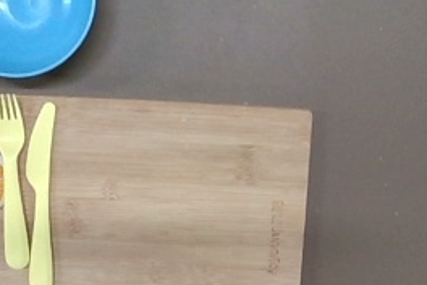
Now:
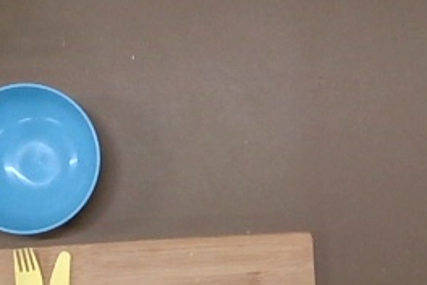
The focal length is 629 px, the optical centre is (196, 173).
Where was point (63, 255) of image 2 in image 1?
[48, 106]
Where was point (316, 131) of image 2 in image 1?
[331, 3]
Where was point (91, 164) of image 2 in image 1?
[85, 10]
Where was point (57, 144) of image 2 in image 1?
out of view
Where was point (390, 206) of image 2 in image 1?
[399, 92]
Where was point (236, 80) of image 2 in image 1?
out of view
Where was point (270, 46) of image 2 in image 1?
out of view
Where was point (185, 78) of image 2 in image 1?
out of view
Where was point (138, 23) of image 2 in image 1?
out of view
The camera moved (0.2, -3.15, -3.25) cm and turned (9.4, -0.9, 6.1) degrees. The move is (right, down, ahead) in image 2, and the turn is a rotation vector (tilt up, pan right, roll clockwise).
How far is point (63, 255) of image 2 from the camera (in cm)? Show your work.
In image 1: (48, 106)
Lens distortion: small
Corrected for the turn = (48, 106) rotated by (-9.4, 0.9, -6.1) degrees = (58, 225)
Disparity in y = 225 - 255 = -30 px
Pixels from centre = 225 - 173 = 52 px
Depth = (focal length * move down - pixels from centre * move ahead) / disparity = (629 * (-3.15) - 52 * (-3.25)) / (-30) = (-1981.35 - (-169)) / (-30) = -1812.35 / (-30) = 60.4 cm
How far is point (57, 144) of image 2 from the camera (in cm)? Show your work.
In image 1: out of view, so can't triangulate
Depth ≈ 60.0 cm
